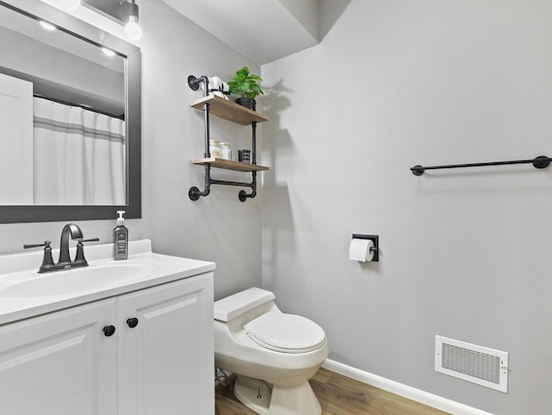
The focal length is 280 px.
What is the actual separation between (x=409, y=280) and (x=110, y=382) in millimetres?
1476

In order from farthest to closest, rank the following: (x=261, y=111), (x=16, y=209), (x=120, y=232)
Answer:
(x=261, y=111)
(x=120, y=232)
(x=16, y=209)

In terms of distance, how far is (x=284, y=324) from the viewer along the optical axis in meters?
1.56

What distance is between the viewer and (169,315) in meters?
0.99

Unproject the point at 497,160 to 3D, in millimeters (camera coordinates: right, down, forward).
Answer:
(1050, -222, 1392)

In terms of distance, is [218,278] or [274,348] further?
[218,278]

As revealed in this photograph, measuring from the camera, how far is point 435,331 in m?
1.55

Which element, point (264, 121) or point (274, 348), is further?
point (264, 121)

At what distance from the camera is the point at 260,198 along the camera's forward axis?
85.5 inches

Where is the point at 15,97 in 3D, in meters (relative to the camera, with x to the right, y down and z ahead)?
(-0.96, -0.40, 1.01)

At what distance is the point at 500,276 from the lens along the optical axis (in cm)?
139

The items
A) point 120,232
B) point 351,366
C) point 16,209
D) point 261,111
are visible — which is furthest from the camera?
point 261,111

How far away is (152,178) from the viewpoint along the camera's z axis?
1.44m

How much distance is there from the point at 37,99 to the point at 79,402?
42.1 inches

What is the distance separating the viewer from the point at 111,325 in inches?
32.2

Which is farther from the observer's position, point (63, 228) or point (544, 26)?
point (544, 26)

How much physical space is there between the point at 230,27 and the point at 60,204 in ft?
4.58

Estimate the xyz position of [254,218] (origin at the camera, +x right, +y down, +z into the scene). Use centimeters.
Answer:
(-16, 8, 211)

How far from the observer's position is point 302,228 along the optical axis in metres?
2.00

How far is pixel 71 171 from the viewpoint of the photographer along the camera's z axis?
3.82 feet

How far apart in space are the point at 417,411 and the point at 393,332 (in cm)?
38

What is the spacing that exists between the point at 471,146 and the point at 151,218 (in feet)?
5.41

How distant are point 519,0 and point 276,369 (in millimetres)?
2016
